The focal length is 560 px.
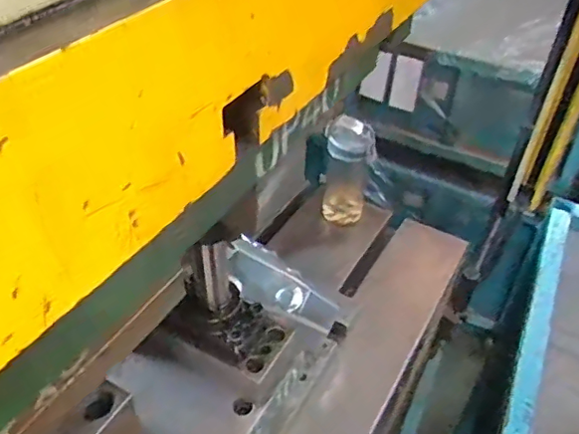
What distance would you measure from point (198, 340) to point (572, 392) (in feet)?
3.553

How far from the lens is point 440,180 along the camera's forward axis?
6.091 ft

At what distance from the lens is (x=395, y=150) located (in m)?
1.902

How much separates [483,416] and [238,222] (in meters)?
1.001

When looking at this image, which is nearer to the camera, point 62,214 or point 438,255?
point 62,214

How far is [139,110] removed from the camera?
21.3 cm

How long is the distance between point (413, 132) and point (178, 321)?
1453 mm

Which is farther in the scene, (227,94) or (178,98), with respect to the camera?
(227,94)

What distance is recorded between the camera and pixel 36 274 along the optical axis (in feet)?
0.649

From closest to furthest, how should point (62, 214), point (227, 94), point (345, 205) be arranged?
point (62, 214), point (227, 94), point (345, 205)

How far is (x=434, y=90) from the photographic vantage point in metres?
1.714

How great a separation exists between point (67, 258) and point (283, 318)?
0.536m

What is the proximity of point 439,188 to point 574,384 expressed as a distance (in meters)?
0.783

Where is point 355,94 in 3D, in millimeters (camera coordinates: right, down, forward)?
(211, -391, 1779)

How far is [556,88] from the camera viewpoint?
2.408ft

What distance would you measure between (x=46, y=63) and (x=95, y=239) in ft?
0.239

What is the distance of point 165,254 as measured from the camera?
1.088 feet

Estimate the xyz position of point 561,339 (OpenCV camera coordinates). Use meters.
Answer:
(0.625, 0.282, 1.284)

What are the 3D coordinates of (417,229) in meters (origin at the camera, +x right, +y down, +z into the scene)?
(0.208, 0.020, 0.910)

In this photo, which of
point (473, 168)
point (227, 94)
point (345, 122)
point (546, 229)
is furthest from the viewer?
point (473, 168)

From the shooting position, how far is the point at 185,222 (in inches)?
13.04

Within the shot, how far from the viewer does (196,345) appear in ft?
1.799

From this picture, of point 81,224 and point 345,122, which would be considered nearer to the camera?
point 81,224
